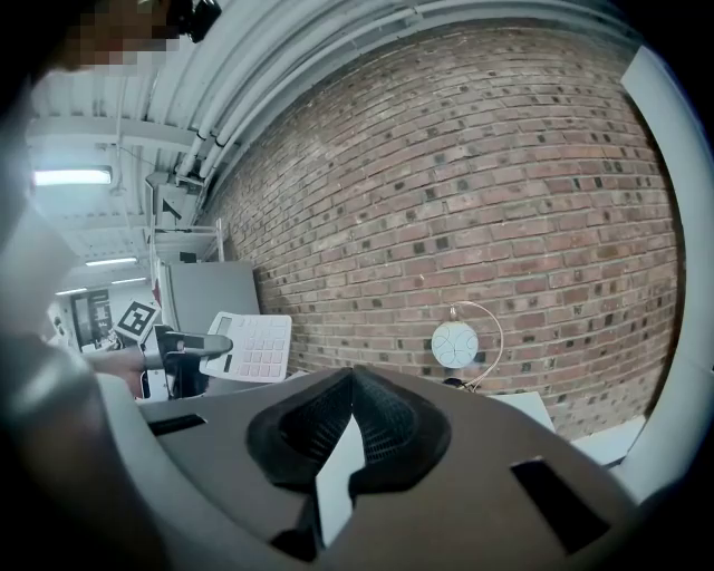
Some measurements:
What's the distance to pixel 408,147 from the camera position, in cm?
~51.8 cm
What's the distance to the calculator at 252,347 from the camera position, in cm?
~24.5 cm
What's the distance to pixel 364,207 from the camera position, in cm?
~64.2 cm
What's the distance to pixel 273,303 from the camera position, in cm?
~103.8 cm
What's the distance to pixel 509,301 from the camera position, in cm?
~42.5 cm
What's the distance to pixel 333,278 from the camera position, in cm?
~76.3 cm
